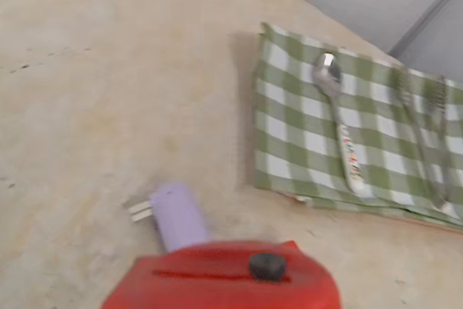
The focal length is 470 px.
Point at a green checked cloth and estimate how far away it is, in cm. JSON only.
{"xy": [299, 165], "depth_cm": 46.0}
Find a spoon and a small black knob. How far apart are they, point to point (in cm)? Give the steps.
Spoon: at (327, 75), depth: about 53.7 cm
Small black knob: at (267, 264), depth: about 7.8 cm
Offset across the image: about 13.1 cm
Depth offset = 53.7 - 7.8 = 45.9 cm
Distance = sqrt(offset across the image^2 + depth offset^2) = sqrt(13.1^2 + 45.9^2) = 47.7 cm
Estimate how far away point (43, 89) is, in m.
0.448
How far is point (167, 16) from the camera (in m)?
0.568
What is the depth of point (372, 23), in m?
0.700
